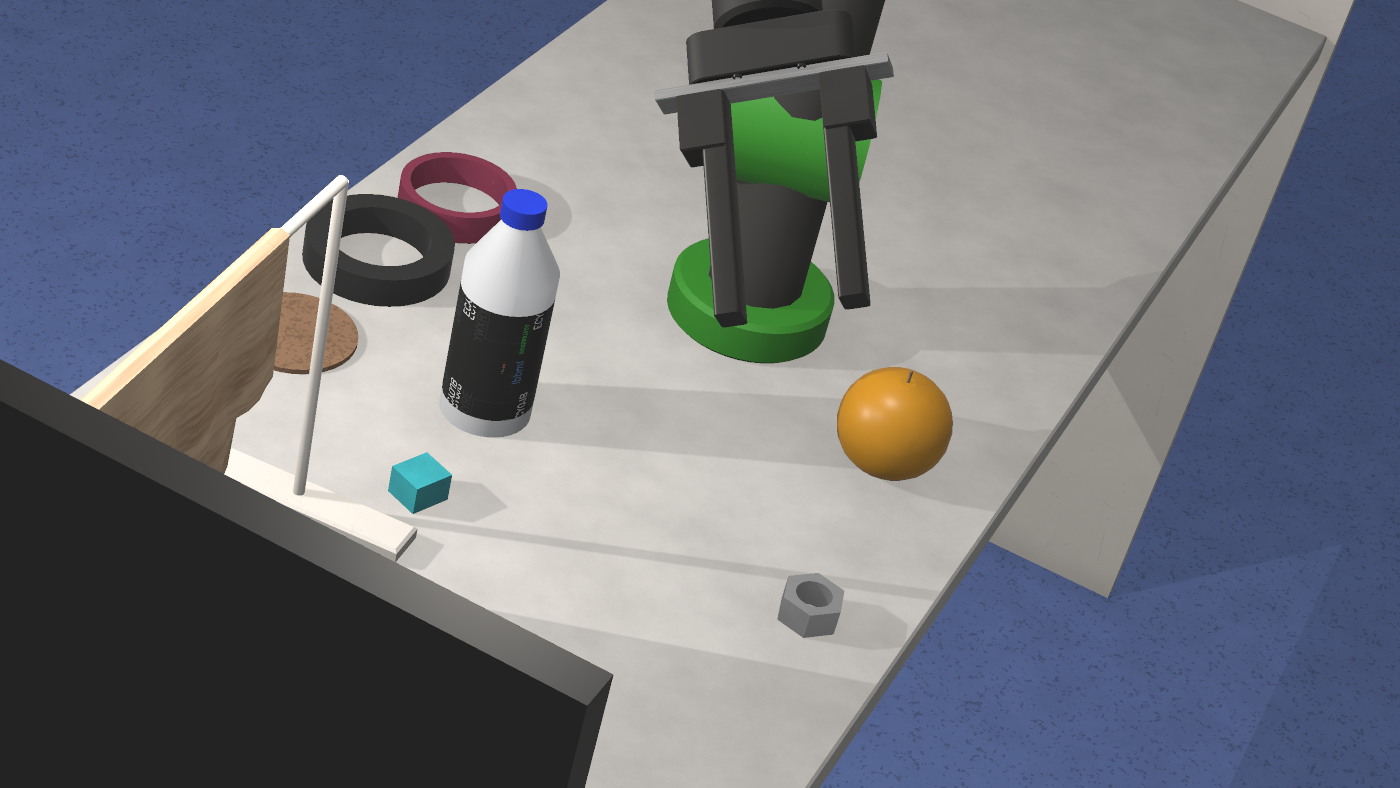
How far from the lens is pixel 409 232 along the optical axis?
6.144 ft

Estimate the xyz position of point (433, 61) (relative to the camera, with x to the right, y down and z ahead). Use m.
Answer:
(-0.391, -0.488, 3.616)

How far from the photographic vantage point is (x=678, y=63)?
218.2 centimetres

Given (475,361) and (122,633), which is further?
(475,361)

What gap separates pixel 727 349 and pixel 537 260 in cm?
24.0

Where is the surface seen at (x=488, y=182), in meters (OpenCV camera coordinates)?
(-0.167, -0.167, 1.948)

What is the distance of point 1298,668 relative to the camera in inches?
115.04

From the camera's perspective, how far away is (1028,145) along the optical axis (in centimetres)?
219.5

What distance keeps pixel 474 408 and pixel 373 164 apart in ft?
5.657

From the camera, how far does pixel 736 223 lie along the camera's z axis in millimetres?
1259

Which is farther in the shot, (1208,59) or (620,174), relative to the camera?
(1208,59)

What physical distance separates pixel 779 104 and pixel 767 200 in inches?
3.11

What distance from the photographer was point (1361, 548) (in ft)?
10.291

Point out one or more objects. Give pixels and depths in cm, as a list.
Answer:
- block (419, 483): 162.6 cm
- nut (807, 614): 160.5 cm

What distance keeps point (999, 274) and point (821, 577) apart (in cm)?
46.8

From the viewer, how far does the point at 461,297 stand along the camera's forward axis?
5.469ft

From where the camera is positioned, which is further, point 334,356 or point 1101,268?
point 1101,268

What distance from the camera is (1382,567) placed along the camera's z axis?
10.216 feet
